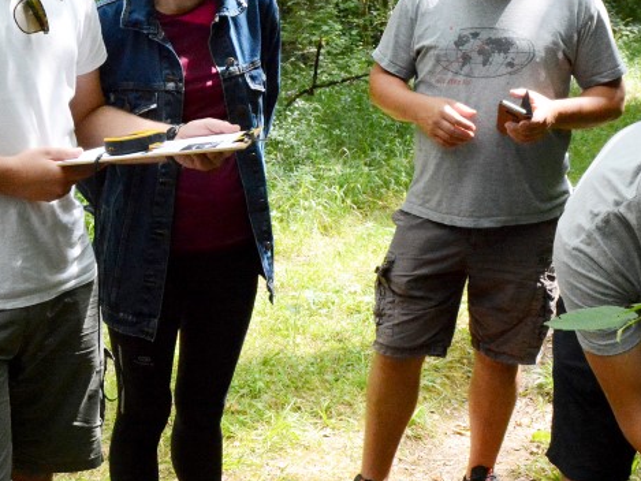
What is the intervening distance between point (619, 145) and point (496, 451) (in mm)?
1503

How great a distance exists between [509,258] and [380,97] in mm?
682

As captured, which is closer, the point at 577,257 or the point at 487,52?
the point at 577,257

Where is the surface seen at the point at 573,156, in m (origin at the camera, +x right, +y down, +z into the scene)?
(1.94, -0.66, 8.63)

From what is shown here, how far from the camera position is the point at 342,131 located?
8.90 metres

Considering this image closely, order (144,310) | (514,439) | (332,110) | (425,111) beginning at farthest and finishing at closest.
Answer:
(332,110) → (514,439) → (425,111) → (144,310)

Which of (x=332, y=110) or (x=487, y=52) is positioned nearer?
(x=487, y=52)

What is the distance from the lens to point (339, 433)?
4.52m

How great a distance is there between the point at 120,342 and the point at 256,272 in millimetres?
452

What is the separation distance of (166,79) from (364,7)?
30.9 ft

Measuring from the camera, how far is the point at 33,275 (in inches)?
87.4

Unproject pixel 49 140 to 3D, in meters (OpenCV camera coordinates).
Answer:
(-0.60, -0.22, 2.29)

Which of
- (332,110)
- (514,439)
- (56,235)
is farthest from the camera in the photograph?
(332,110)

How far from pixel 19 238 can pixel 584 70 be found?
211 centimetres

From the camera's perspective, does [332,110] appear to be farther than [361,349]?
Yes

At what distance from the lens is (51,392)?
7.79ft

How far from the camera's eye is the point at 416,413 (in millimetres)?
4735

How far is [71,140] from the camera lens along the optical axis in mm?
2414

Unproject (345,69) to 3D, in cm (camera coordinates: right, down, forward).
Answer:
(23, -170, 1057)

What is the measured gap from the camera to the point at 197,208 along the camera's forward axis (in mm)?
2945

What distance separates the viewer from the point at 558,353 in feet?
9.10

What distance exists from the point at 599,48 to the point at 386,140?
17.6ft

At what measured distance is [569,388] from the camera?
8.89ft
